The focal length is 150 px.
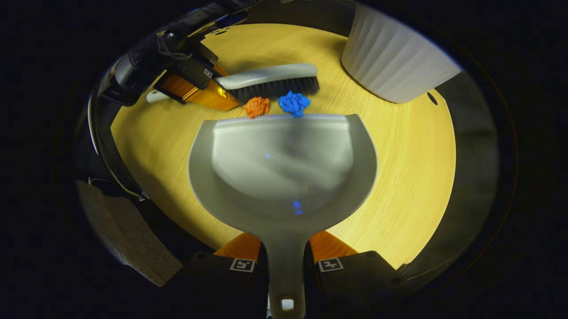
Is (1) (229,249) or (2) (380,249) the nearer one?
(1) (229,249)

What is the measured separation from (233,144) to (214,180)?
59 millimetres

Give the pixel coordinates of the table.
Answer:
[413, 169]

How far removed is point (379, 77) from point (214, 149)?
283 mm

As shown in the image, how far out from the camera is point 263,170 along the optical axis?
174mm

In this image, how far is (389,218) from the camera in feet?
0.549

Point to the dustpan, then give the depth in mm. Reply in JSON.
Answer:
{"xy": [284, 177], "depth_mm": 172}

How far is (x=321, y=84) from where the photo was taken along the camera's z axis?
20.0 cm

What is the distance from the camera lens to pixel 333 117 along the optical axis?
0.173 metres

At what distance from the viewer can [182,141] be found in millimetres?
192

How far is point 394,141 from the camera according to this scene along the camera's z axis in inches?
7.19

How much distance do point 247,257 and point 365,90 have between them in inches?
12.21

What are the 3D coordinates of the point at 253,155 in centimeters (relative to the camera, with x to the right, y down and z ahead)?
(-4.0, -1.1, 17.7)

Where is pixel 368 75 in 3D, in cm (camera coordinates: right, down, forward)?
(13.8, -16.6, 16.1)

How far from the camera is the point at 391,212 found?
16.8cm

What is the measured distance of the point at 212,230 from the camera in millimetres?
174

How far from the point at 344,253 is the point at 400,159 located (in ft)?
0.648

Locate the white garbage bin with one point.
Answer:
(394, 62)

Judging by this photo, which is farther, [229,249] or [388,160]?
[388,160]
